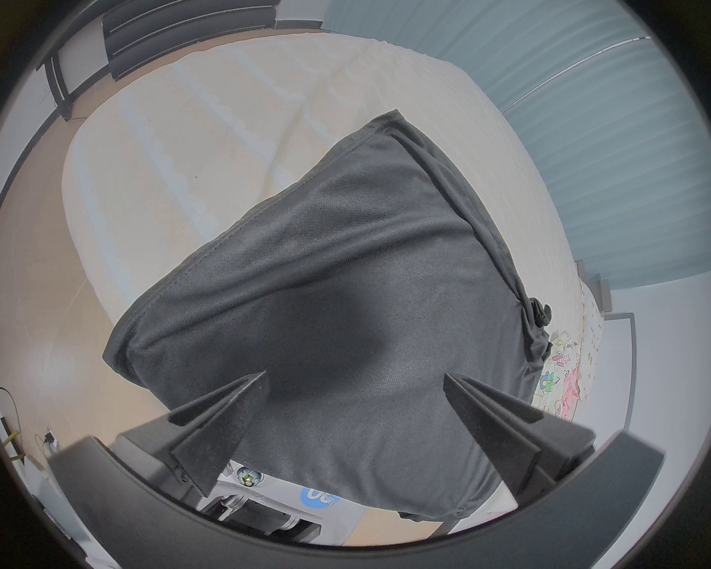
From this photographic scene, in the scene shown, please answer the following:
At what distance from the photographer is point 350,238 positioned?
0.497 feet

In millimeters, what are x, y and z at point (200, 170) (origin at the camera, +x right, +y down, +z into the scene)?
(-126, -93, 116)

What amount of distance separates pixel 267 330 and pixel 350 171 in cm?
15.2

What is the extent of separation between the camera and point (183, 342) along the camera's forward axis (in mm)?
95

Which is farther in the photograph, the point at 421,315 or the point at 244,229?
the point at 421,315

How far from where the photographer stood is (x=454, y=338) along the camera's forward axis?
192 mm

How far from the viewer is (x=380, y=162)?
0.587 ft

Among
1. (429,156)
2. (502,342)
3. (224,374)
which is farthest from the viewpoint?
(502,342)

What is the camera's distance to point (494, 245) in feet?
0.811

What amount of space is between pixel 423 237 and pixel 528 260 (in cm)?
35.7

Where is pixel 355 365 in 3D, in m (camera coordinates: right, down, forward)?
(0.001, 0.063, 0.142)

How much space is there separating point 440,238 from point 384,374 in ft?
0.506

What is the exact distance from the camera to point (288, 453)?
0.379 ft

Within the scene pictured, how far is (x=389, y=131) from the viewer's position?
0.194 meters

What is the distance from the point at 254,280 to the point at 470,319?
23.0cm

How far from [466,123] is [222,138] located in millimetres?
508

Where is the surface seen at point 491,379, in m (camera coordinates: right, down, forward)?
(0.193, 0.134, 0.218)

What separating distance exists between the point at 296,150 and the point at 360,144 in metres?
0.068

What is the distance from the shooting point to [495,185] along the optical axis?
0.318 metres

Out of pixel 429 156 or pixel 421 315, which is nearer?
pixel 421 315

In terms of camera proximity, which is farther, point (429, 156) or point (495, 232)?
point (495, 232)

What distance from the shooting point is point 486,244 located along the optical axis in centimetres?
23.9

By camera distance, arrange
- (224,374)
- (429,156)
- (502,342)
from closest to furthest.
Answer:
(224,374)
(429,156)
(502,342)
